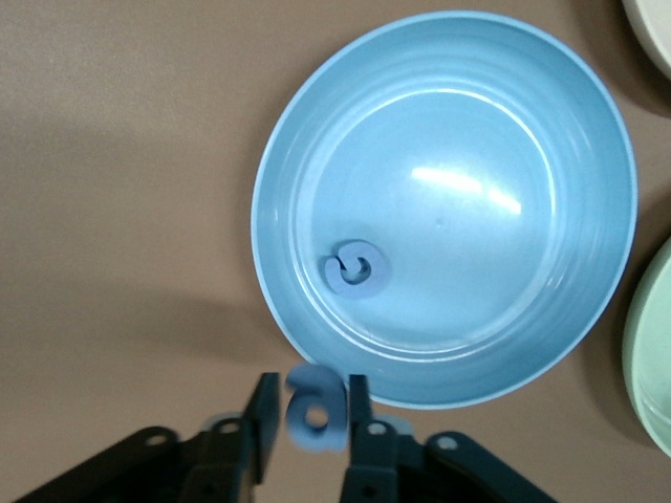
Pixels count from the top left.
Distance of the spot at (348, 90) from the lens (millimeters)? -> Depth: 194 mm.
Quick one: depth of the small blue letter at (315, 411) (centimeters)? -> About 15.2 cm from the camera.
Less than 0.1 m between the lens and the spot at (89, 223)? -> nope
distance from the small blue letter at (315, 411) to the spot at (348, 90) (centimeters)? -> The distance is about 14.5 cm.
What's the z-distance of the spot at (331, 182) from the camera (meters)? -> Roughly 0.211 m.
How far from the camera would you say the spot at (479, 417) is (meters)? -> It's about 0.258 m away.
